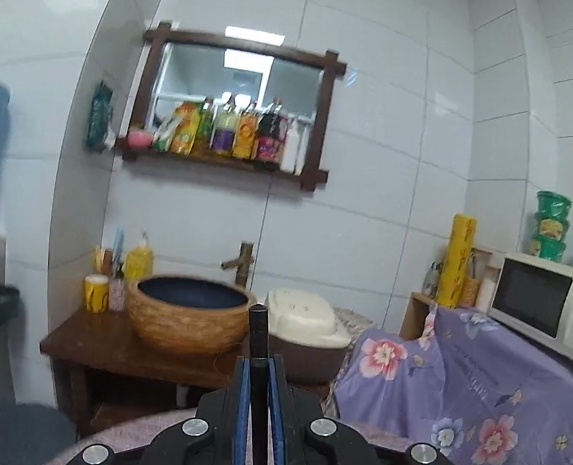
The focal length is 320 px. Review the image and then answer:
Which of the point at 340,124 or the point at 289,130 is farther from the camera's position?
the point at 340,124

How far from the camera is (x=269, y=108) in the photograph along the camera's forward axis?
1.082 meters

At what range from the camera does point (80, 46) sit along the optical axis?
64.4cm

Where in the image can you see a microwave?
[547, 292]

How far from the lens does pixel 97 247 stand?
3.381 ft

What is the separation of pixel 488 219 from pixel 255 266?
99.6cm

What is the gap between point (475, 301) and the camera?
1073 millimetres

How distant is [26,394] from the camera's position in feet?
2.203

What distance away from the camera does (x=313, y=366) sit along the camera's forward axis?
751mm

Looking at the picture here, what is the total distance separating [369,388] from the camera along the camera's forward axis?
77.0 cm

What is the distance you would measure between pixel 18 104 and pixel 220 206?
30.88 inches

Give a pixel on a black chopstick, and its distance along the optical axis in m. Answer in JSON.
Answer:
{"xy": [259, 456], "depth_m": 0.109}

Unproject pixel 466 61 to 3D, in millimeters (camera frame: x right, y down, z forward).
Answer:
(933, -917, 1312)

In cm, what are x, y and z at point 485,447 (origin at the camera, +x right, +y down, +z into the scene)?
(57.9, 55.9, 62.1)

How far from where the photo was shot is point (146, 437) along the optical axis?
42.9 cm

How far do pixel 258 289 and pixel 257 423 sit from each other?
111.2 centimetres

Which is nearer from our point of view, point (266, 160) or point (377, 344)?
point (377, 344)

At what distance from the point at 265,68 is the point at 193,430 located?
4.228 ft

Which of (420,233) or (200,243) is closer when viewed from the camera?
(200,243)
